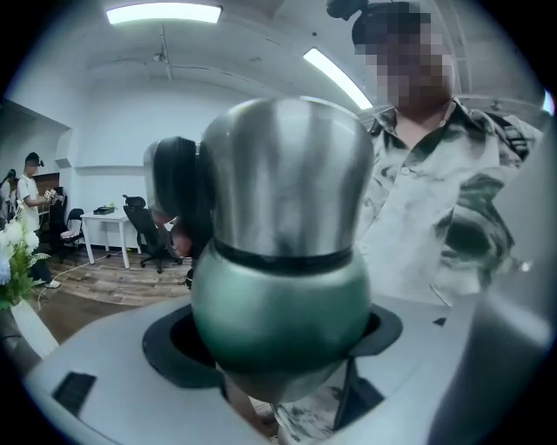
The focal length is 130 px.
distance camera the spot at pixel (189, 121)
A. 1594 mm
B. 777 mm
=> A. 1594 mm
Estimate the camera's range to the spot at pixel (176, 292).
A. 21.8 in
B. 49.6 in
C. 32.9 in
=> B. 49.6 in
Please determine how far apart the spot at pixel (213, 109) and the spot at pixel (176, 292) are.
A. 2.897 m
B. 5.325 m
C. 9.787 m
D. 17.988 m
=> A. 2.897 m
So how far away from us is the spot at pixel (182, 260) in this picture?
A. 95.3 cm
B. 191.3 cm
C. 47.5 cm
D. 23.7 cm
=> B. 191.3 cm
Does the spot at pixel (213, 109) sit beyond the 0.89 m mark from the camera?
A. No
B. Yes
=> B. Yes
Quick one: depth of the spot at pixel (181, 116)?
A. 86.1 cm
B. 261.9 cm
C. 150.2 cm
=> C. 150.2 cm
